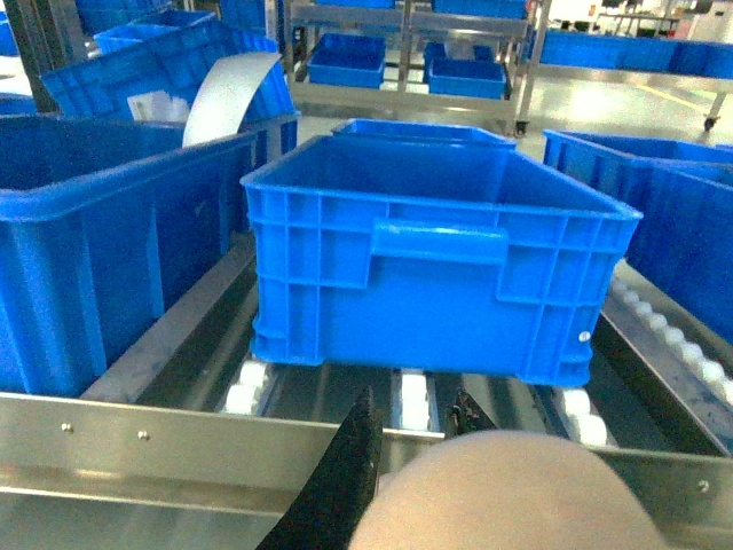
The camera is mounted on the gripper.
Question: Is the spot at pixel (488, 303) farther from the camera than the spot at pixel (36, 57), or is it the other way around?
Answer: the spot at pixel (36, 57)

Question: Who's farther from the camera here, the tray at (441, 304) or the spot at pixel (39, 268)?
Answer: the tray at (441, 304)

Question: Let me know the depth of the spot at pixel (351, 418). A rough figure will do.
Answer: 9 centimeters

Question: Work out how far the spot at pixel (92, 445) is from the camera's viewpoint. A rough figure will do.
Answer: 34 centimeters

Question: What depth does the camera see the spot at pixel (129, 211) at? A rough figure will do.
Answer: 39 centimeters

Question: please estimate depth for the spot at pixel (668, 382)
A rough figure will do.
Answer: 40 centimeters

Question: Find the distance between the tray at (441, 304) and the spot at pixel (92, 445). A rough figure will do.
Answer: 29 centimeters

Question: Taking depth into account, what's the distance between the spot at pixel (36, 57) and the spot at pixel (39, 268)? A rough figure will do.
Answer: 85 centimeters

